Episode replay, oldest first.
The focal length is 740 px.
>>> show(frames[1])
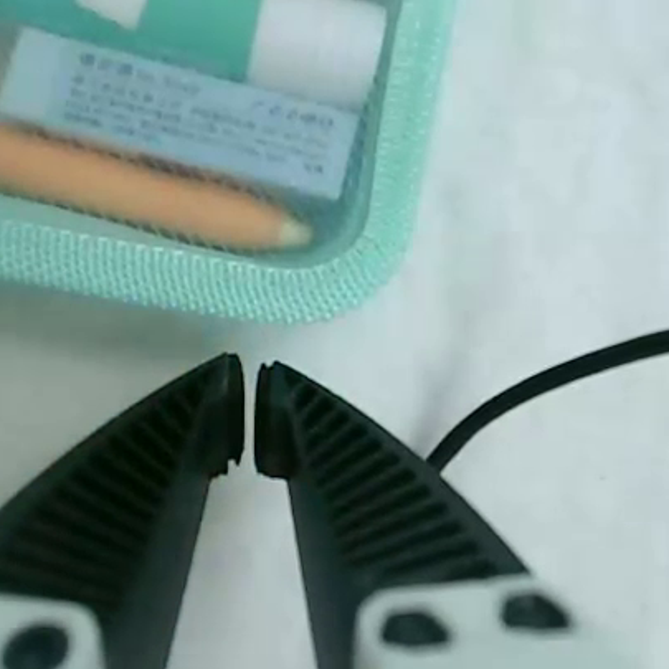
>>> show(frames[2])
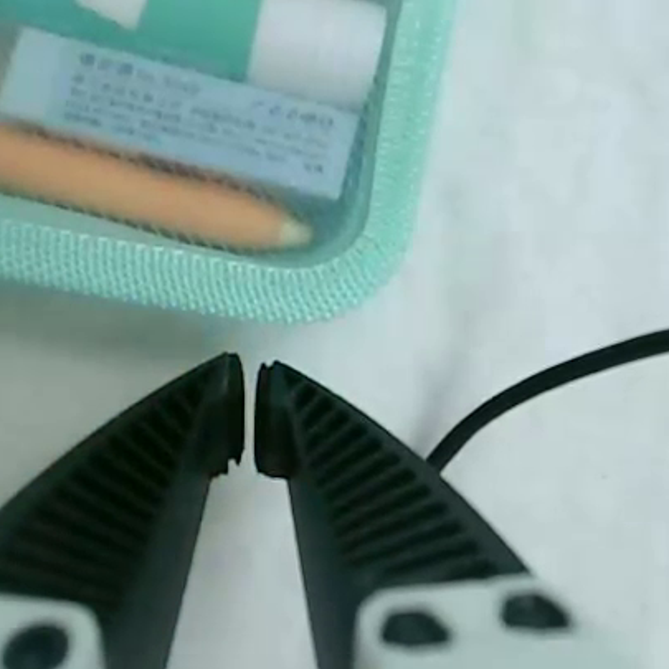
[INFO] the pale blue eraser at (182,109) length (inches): 3
